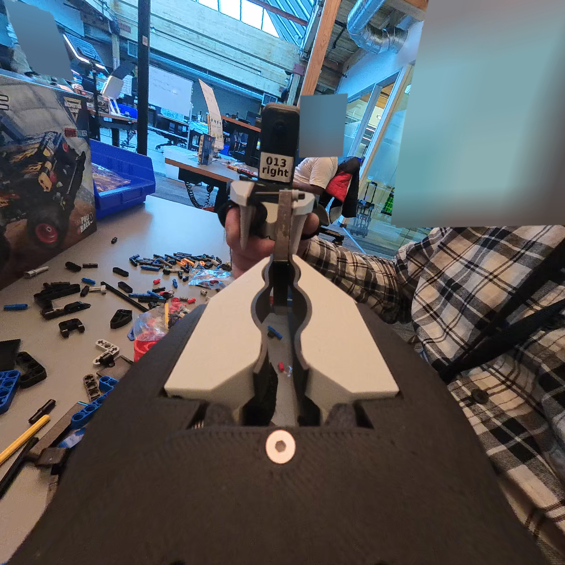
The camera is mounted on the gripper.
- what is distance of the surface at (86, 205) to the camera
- 36 cm
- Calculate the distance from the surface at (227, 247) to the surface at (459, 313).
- 41 cm
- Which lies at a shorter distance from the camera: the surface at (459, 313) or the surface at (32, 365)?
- the surface at (32, 365)
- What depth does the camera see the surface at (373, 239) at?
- 424 cm
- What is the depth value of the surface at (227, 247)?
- 50 cm
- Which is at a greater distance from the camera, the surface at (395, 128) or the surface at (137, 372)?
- the surface at (395, 128)
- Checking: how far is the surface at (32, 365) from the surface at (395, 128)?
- 441 cm
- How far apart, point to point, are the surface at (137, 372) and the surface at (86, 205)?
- 41 cm
